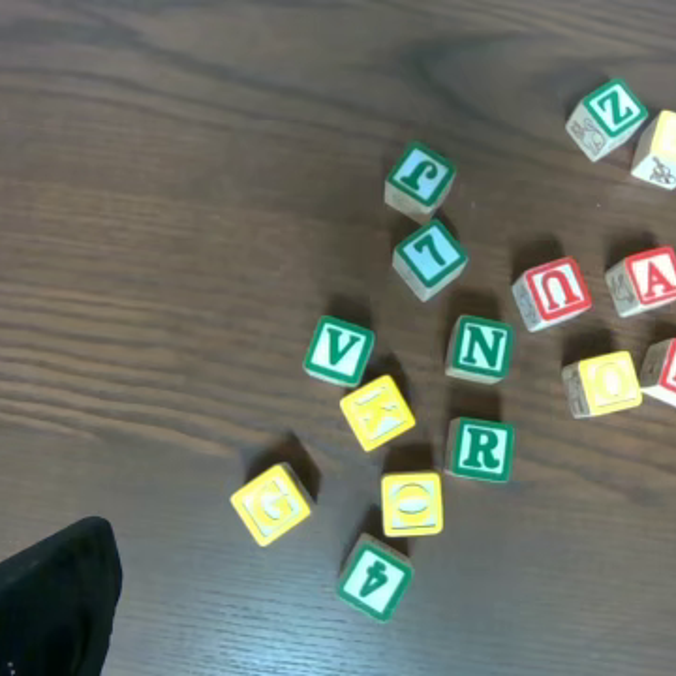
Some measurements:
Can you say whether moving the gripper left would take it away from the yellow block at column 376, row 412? Nope.
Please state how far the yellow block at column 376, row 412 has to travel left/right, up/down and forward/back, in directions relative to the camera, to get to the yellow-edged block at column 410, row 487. Right: 17 millimetres, down: 37 millimetres, back: 5 millimetres.
